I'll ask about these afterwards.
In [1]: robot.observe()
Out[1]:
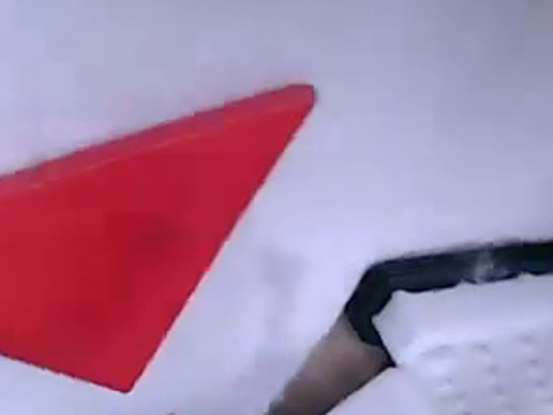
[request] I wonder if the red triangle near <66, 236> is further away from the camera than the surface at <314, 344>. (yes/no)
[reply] No.
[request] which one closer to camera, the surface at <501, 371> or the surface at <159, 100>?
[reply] The surface at <159, 100>.
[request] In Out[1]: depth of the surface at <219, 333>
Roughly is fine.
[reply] 178mm.
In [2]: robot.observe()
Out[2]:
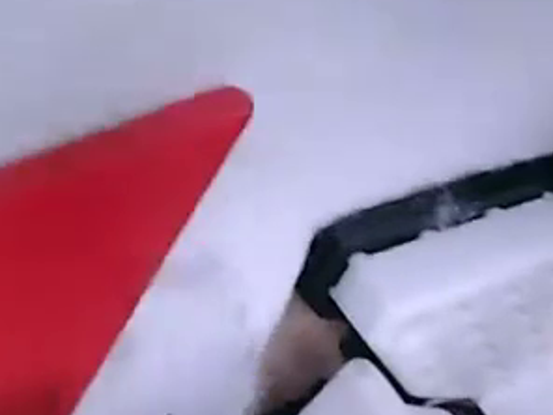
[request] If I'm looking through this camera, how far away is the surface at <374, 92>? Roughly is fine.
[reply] 139mm.
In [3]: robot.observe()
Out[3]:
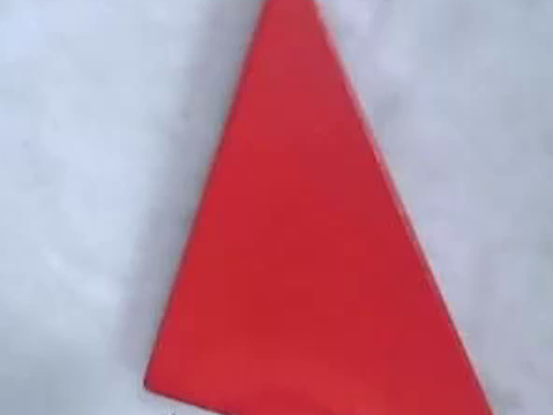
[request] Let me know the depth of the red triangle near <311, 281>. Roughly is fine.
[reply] 134mm.
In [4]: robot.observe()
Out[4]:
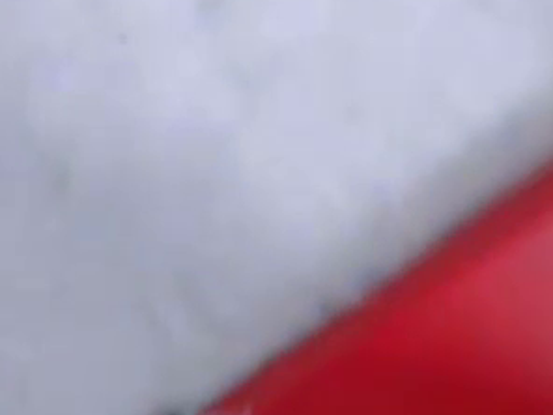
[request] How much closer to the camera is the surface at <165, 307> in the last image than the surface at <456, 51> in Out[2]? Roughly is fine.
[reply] 37mm.
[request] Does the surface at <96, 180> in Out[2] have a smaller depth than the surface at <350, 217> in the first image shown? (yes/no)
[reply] Yes.
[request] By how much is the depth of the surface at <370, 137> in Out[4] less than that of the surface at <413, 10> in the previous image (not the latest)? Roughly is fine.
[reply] 27mm.
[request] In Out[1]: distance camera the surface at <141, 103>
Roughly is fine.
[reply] 145mm.
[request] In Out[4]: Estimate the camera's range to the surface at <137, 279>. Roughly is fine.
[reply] 104mm.
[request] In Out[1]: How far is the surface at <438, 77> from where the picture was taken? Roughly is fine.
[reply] 160mm.
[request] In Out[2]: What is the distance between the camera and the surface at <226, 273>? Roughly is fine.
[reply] 147mm.
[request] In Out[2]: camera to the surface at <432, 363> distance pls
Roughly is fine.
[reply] 162mm.
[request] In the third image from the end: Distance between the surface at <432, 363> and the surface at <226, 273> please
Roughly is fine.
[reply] 45mm.
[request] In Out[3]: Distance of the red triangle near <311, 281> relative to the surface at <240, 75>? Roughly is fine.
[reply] 34mm.
